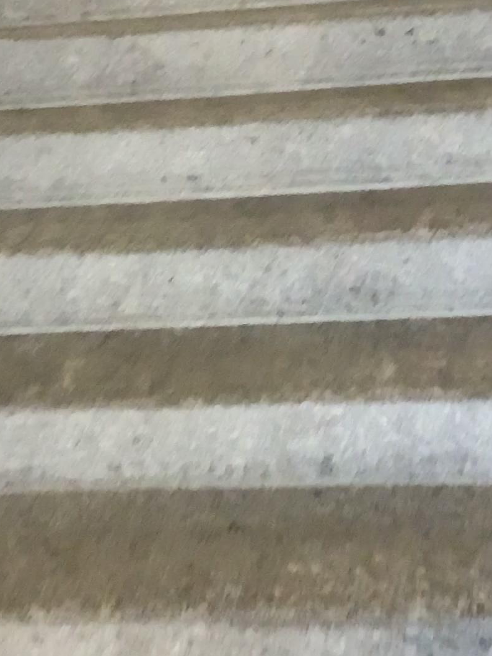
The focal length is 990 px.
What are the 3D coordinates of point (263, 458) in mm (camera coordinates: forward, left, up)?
(1492, -26, -197)

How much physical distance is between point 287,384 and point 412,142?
0.66 meters

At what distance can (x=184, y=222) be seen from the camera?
70.5 inches

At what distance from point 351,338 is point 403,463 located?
23 cm

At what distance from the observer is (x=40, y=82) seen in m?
2.18

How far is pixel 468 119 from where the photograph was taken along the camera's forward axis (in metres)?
1.94

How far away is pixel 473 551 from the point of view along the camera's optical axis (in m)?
1.32

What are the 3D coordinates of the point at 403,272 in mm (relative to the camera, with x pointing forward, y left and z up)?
(1692, -263, 92)

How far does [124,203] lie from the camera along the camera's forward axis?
193 cm

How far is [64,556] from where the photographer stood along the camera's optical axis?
1.34m

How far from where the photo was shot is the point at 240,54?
2177mm

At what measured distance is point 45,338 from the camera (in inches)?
65.7

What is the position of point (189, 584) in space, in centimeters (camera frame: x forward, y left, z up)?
(128, 7, -33)

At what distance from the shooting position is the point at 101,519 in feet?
4.68
